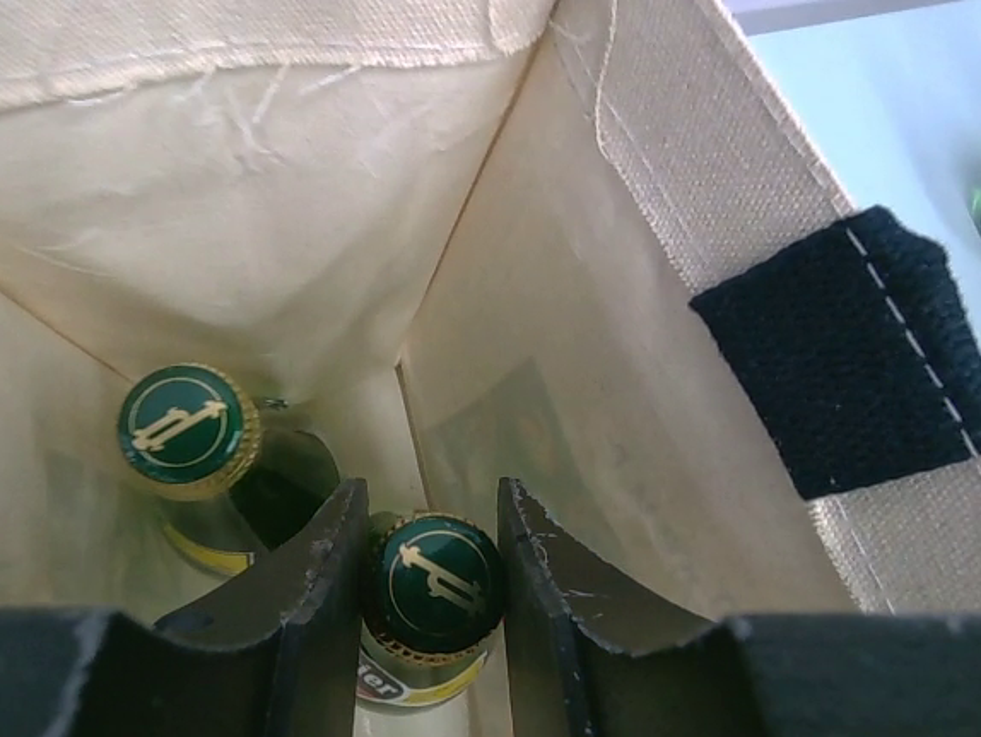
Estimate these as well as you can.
Check: the green bottle at (x=173, y=414) lies to the left of the end effector? Write 1 for yes and 0 for no.

1

Looking at this photo, what's the depth of the canvas bag at (x=450, y=214) in cm?

about 17.6 centimeters

